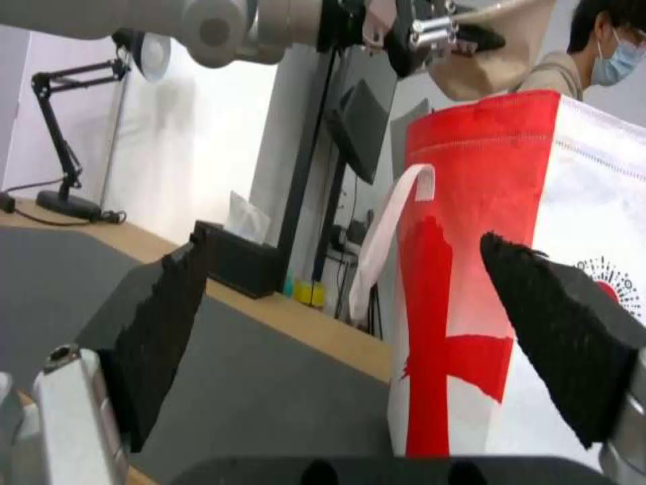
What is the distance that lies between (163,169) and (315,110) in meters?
0.520

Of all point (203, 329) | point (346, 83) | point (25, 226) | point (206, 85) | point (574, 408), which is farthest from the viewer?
point (206, 85)

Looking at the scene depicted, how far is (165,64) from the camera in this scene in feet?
3.151

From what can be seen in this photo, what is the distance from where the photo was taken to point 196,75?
41.34 inches

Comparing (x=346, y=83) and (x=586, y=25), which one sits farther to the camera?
(x=586, y=25)

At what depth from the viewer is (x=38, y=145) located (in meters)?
1.141

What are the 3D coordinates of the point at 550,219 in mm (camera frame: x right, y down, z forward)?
(138, -10, 199)

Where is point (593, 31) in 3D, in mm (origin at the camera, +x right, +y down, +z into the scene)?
(897, -523, 1090)

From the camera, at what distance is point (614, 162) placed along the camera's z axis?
7.31 inches

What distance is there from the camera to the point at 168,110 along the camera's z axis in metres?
1.075

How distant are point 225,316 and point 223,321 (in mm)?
26

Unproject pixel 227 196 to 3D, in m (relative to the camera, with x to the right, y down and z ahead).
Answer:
(-0.303, -0.103, 1.014)

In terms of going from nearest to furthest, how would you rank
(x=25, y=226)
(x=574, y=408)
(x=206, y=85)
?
(x=574, y=408) < (x=25, y=226) < (x=206, y=85)

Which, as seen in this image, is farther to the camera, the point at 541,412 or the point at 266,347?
the point at 266,347

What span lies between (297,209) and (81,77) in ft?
2.457

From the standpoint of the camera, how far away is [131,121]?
111.3cm

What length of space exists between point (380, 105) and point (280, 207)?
0.597 meters

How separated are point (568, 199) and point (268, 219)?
2.354 ft

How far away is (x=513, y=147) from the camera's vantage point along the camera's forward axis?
195mm

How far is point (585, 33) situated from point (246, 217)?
1.224 metres

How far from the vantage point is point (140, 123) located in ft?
3.619

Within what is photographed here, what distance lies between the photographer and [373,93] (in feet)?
4.122
